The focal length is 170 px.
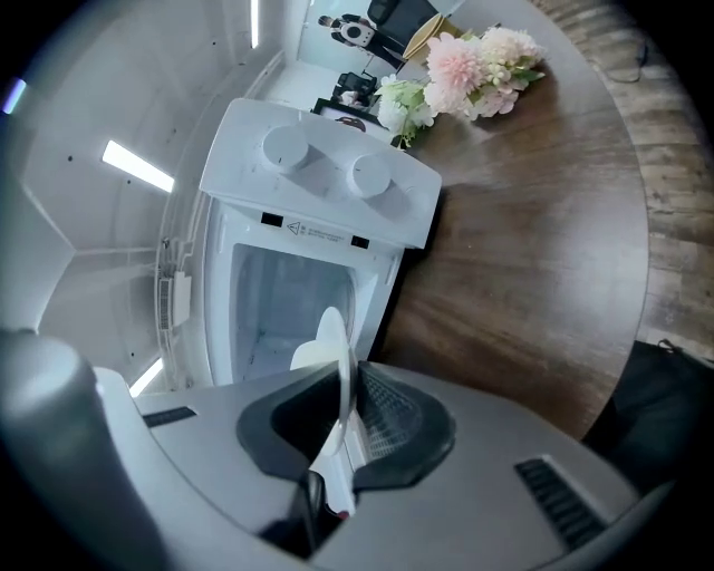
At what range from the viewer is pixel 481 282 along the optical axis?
136 mm

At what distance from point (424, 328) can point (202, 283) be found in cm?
26.7

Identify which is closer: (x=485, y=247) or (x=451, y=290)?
(x=485, y=247)

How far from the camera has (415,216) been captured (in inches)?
6.97

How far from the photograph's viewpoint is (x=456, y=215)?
0.563 feet

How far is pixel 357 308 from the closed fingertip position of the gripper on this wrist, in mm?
160

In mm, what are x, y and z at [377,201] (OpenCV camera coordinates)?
(22, -81, 159)

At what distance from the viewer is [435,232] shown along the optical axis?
0.201 meters

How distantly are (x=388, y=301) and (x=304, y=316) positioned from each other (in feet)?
1.043

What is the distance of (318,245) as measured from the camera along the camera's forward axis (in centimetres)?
18.9

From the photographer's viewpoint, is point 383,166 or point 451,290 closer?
point 383,166

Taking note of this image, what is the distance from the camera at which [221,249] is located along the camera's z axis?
0.505 ft

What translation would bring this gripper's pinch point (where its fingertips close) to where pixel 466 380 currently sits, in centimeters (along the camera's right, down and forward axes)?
(11.0, 3.9, 2.0)

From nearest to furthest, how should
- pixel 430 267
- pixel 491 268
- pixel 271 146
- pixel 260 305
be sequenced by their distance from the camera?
pixel 271 146 < pixel 491 268 < pixel 430 267 < pixel 260 305

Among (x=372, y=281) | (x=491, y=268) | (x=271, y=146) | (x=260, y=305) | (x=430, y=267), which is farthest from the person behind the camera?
(x=260, y=305)

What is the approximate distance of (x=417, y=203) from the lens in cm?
17.3

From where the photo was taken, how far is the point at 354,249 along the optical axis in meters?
0.203

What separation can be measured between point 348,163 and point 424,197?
9.3cm

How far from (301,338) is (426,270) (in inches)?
16.62

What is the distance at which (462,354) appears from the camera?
13.9 cm

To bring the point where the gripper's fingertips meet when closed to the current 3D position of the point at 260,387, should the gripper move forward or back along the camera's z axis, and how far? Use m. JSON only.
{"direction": "back", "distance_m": 0.044}

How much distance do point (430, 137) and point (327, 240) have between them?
0.859ft

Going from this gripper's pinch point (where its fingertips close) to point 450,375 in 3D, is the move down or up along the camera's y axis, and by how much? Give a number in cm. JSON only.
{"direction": "down", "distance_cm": 4.1}

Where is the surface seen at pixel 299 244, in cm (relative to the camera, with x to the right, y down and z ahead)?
(-6.3, -4.2, 18.2)

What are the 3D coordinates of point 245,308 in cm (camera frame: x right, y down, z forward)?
(-27.2, 6.6, 37.3)

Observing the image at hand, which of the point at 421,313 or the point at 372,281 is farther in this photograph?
the point at 372,281

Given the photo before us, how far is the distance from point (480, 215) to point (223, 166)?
9.71 inches
